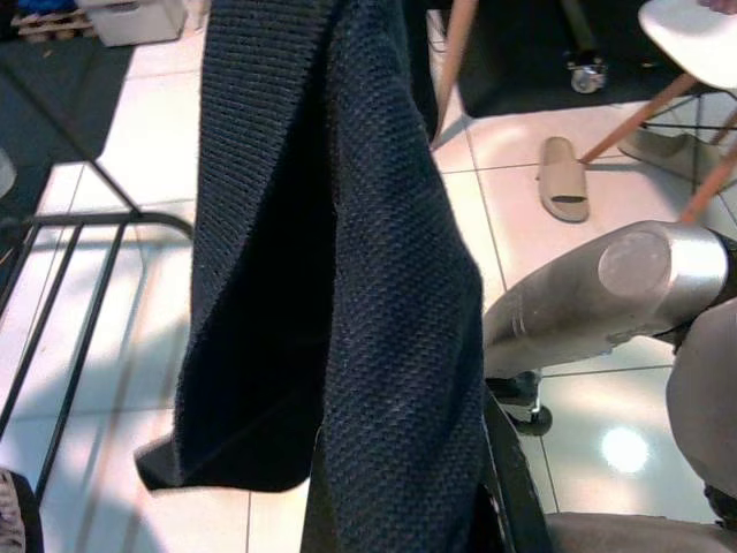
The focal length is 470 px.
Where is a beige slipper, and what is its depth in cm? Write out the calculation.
Position in the image: (561, 175)
Edge pixels: (539, 181), (584, 178)
Span in pixels = √((584 - 539)² + (181 - 178)²) = 45 px
Physical span ≈ 9.9 cm
Depth = focal length × physical span / span in pixels = 470 × 9.9 / 45 = 103.4 cm
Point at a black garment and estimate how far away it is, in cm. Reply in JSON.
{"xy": [336, 282], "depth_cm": 6.3}
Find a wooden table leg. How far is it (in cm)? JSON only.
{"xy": [648, 110], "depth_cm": 91.6}
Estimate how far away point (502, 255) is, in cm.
102.5
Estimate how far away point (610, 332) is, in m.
0.362
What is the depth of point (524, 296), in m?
0.445
